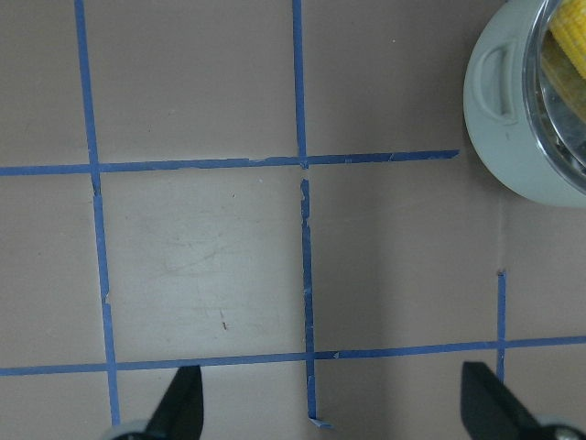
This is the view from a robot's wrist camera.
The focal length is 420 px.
1. Estimate, in the real 3D scene, the distance from the spot at pixel (511,44) to the spot at pixel (53,127).
A. 30 cm
B. 48 cm
B
2. What depth would a depth sensor at the camera report for the spot at pixel (452,301)?
A. 31 cm
B. 88 cm
C. 52 cm
C
3. Say which is nearer to the lens: the spot at pixel (511,44) or the spot at pixel (295,402).
A. the spot at pixel (295,402)
B. the spot at pixel (511,44)
B
4. What's the distance from my viewpoint to the spot at pixel (482,346)?
A. 28 cm
B. 100 cm
C. 53 cm
D. 15 cm
C
5. How far does the camera sit from the spot at pixel (554,104)?
A. 22 cm
B. 46 cm
C. 94 cm
D. 11 cm
B
6. How far away from the viewer does the spot at pixel (53,127) sit?
A. 25 cm
B. 48 cm
B
7. How distant is the spot at pixel (554,104) from the spot at pixel (452,301)?
A. 100 cm
B. 25 cm
C. 50 cm
D. 201 cm
B
